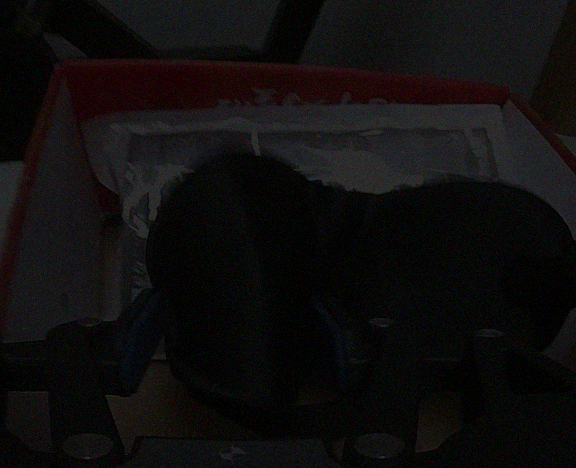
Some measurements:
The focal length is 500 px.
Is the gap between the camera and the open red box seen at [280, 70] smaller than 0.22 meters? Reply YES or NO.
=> NO
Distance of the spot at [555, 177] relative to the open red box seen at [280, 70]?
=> I get 0.188 meters.
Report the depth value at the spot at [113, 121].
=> I'd estimate 0.264 meters.
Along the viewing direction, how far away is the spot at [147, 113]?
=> It's roughly 0.269 meters from the lens.
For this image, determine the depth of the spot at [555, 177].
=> Maybe 0.283 meters.
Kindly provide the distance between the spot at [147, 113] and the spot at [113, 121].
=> ~0.020 meters
